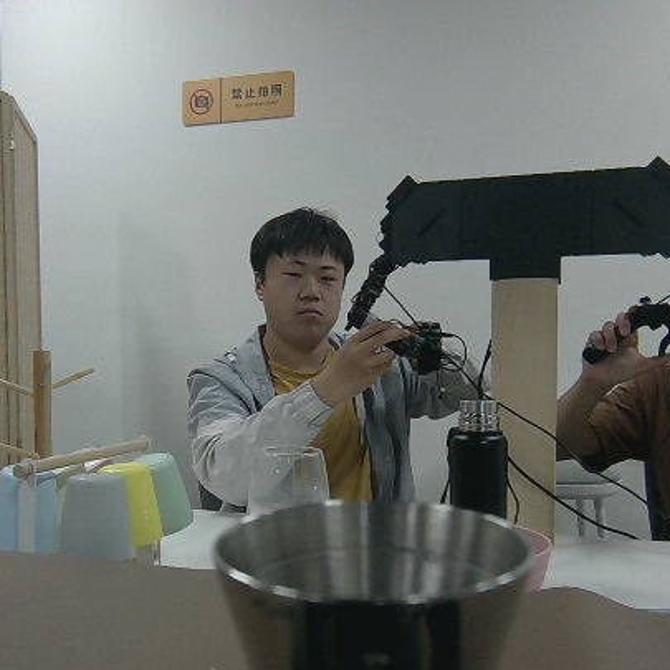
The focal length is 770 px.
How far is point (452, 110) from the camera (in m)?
2.412
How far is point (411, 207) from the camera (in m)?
1.172
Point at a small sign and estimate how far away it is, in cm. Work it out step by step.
Pixel: (244, 98)
Edges: (182, 104), (293, 93)
Apparent size = sqrt((293 - 182)^2 + (104 - 93)^2) = 112 px
Real size ≈ 39.2 cm
Distance from the camera = focal length * real size / apparent size = 770 * 39.2 / 112 = 269.5 cm
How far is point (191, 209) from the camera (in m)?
2.661
